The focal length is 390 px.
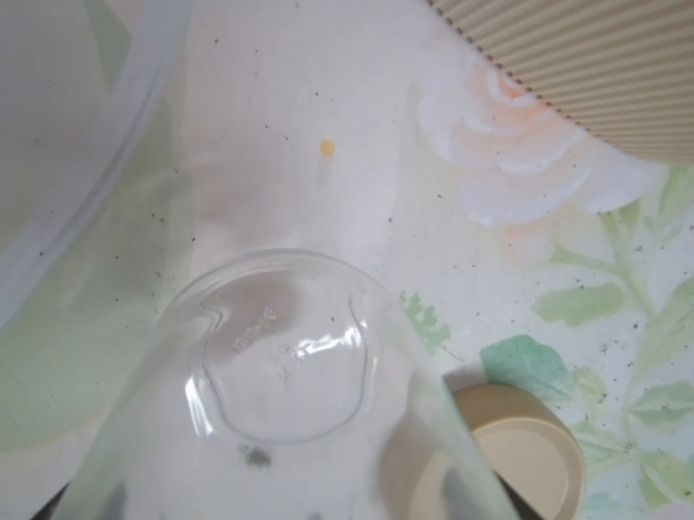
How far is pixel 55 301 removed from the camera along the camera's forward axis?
0.144 m

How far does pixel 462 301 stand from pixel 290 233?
0.083 m

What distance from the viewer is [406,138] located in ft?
0.542

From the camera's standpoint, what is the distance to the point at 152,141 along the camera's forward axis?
0.141 metres

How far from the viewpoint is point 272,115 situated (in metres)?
0.150

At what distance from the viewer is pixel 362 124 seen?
160mm

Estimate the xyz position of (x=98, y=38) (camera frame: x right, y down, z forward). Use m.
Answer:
(-0.089, -0.075, 0.130)

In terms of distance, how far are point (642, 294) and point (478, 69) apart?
0.423 feet

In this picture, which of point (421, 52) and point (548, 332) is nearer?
point (421, 52)

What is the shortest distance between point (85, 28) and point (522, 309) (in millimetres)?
209

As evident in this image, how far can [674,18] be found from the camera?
10.1cm

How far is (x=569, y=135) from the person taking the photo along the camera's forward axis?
7.14 inches

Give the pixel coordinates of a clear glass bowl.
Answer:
(127, 126)

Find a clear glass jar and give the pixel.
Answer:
[286,361]

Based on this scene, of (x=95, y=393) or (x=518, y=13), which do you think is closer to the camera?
(x=518, y=13)

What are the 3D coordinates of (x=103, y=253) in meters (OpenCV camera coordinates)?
(-0.097, -0.002, 0.144)

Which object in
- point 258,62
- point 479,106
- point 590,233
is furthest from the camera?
point 590,233

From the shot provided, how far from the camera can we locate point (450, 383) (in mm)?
194

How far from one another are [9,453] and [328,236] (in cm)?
16.5
